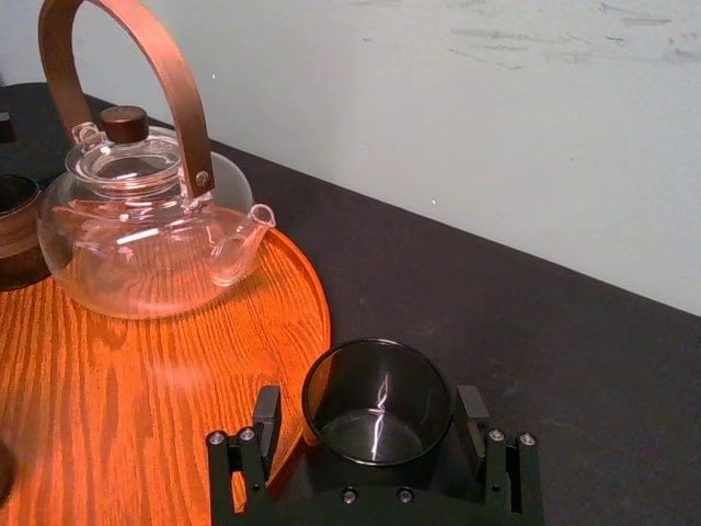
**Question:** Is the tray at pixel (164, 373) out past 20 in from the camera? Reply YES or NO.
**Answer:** NO

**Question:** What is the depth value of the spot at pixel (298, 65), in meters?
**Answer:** I'd estimate 0.423 m.

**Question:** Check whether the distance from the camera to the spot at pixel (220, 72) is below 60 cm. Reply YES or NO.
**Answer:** YES

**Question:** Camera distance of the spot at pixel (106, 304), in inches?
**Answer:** The camera is 10.7 in from the spot at pixel (106, 304).

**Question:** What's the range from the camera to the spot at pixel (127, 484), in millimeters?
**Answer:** Close to 204 mm.

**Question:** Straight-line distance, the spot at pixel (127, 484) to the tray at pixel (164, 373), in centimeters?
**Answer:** It comes to 6.7 cm.

